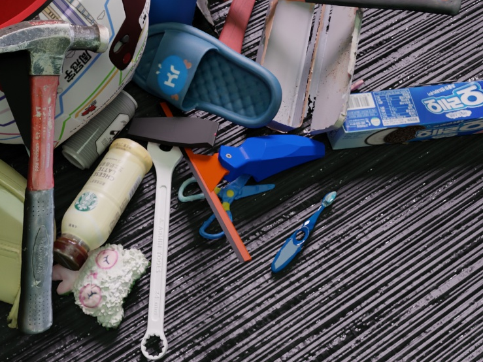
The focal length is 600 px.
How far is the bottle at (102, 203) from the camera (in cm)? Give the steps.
Edge pixels: (140, 144), (60, 264)
True size parallel to the image plane ≈ 16.7 cm
Apparent size = √((140 − 60)² + (264 − 144)²) = 144 px
Distance from the camera = focal length × true size / apparent size = 600 × 16.7 / 144 = 69.6 cm
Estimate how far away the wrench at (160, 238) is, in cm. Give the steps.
Edge pixels: (165, 150), (157, 360)
True size parallel to the image plane ≈ 25.2 cm
Apparent size = √((165 − 157)² + (360 − 150)²) = 210 px
Distance from the camera = focal length × true size / apparent size = 600 × 25.2 / 210 = 72.0 cm
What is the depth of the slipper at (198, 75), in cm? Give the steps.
Edge pixels: (146, 45), (275, 115)
True size parallel to the image plane ≈ 18.3 cm
Apparent size = √((275 − 146)² + (115 − 45)²) = 147 px
Distance from the camera = focal length × true size / apparent size = 600 × 18.3 / 147 = 74.7 cm
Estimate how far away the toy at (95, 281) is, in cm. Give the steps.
Edge pixels: (135, 248), (98, 323)
True size parallel to the image plane ≈ 9.6 cm
Apparent size = √((135 − 98)² + (323 − 248)²) = 84 px
Distance from the camera = focal length × true size / apparent size = 600 × 9.6 / 84 = 68.6 cm
